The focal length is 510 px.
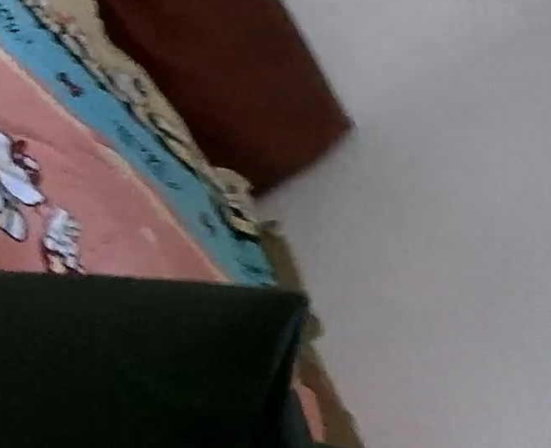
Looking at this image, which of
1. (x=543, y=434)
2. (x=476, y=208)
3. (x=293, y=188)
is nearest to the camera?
(x=543, y=434)

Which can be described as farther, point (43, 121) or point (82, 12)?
point (82, 12)

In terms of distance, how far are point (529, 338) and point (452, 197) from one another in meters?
0.561

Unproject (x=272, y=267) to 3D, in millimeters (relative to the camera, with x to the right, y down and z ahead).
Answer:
(-8, 144, 1699)

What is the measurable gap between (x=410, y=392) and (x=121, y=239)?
2.685 ft

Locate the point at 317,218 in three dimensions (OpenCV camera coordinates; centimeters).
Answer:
(14.7, -1.8, 179.7)

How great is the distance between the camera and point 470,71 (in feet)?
6.305

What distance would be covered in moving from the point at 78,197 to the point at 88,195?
1.55 inches

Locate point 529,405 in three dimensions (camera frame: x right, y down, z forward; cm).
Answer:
(60.9, 40.5, 104.0)

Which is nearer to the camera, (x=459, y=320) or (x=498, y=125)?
(x=459, y=320)

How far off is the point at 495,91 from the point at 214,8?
107.1cm

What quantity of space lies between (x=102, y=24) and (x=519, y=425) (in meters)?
1.548

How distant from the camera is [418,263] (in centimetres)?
147.5

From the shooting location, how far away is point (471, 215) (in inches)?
58.60

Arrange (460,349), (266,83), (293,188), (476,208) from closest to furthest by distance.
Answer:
(460,349) < (476,208) < (266,83) < (293,188)

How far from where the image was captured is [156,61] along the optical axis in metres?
1.516

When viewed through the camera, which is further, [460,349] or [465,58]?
[465,58]

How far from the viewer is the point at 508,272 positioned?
1298 millimetres

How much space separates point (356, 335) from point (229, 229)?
489mm

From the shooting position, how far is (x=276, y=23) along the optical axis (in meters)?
1.615

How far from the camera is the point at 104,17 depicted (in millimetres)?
1376

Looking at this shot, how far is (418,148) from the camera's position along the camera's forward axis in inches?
70.24

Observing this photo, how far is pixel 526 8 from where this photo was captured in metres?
1.913
